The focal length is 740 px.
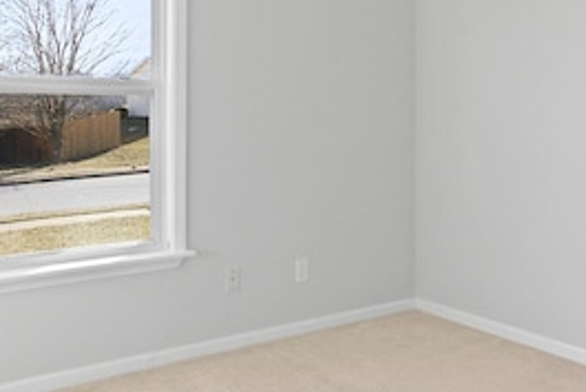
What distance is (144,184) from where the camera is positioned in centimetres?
352

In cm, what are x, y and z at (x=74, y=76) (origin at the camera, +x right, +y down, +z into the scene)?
(-96, -53, 322)

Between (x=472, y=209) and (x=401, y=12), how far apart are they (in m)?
1.20

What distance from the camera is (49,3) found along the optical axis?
3149 mm

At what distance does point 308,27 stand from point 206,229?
3.87ft

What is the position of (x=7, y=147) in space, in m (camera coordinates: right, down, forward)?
(-1.19, -0.21, 3.10)

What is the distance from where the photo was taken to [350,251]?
13.6 feet

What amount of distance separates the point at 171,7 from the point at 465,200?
190 centimetres

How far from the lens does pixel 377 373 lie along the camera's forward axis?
339 cm

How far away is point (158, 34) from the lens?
135 inches

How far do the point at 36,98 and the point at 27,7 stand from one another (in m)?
0.39

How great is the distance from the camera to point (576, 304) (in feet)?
11.6

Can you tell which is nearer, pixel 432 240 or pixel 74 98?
pixel 74 98

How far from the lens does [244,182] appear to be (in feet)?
12.2

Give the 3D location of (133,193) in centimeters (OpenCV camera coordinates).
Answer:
(-74, -2, 349)

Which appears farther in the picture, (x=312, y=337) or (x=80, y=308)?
(x=312, y=337)

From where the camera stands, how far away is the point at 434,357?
360cm

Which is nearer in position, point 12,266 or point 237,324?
point 12,266

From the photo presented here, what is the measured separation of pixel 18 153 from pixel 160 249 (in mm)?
795

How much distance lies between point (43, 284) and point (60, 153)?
1.84 ft

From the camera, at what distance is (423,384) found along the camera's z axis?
3261 mm
